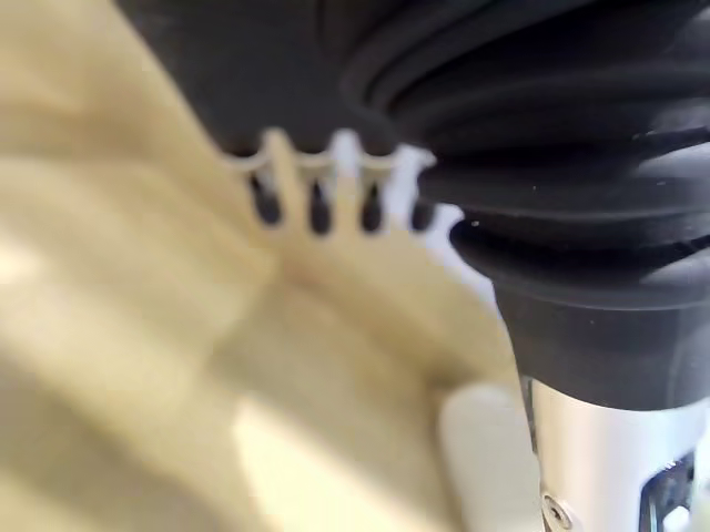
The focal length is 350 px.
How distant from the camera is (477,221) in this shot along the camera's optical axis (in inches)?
3.24

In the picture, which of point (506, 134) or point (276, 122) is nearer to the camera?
point (506, 134)

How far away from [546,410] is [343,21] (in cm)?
10.7

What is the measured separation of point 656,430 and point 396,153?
0.11 m

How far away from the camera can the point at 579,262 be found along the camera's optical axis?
6.7 cm

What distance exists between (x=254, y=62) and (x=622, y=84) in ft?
0.22

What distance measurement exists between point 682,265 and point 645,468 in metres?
0.07

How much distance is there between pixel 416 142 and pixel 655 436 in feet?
0.31

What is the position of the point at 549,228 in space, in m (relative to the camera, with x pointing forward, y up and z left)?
(0.069, 0.011, -0.037)

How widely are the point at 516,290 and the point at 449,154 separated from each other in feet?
0.11

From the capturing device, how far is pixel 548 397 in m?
0.10

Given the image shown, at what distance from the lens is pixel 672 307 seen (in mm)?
63

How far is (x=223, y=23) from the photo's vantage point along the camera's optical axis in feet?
0.21

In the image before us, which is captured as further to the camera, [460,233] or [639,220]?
[460,233]

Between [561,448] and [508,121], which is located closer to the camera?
[508,121]

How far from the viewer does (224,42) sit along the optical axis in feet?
0.23

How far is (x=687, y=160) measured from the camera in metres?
0.05

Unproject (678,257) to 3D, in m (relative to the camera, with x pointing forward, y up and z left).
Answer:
(0.062, 0.005, -0.056)

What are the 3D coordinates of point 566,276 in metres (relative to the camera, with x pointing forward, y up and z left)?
(0.067, 0.002, -0.039)

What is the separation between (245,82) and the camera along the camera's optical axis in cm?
7.9

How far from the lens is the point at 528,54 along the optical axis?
0.05 m
